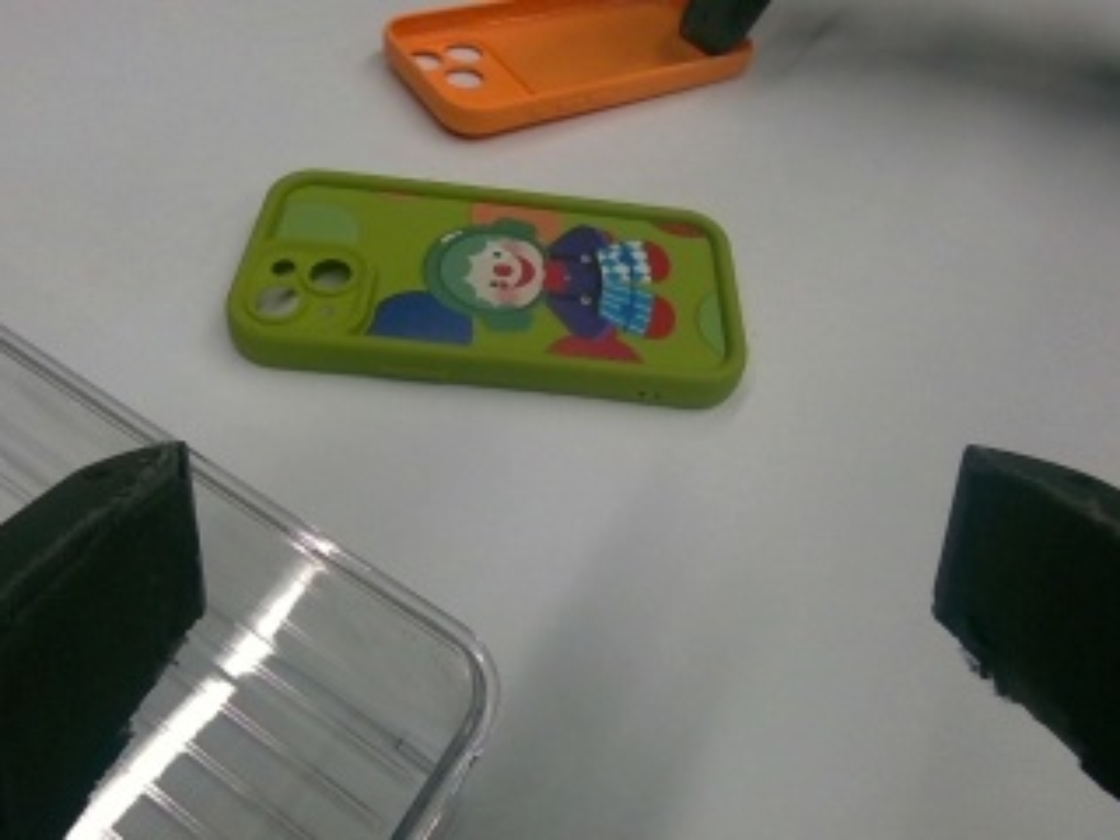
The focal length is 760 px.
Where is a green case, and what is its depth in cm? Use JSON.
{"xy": [432, 281], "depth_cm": 22.9}
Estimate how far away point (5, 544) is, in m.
0.065
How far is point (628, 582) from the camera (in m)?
0.190
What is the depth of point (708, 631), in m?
0.185
